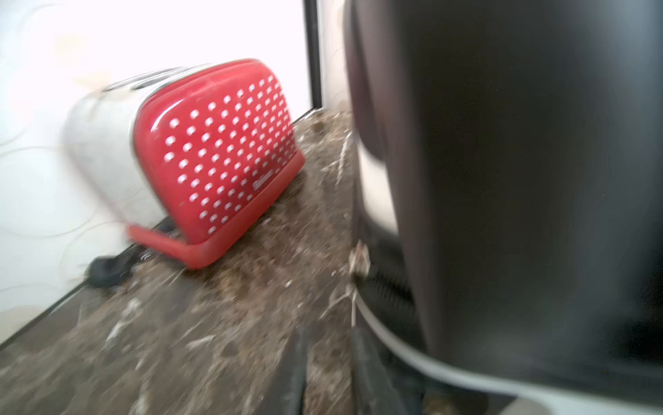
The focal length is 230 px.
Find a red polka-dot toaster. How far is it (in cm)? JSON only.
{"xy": [180, 140], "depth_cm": 24.2}
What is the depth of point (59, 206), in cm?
29.5
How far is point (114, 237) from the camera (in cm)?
35.3
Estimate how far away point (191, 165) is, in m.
0.255
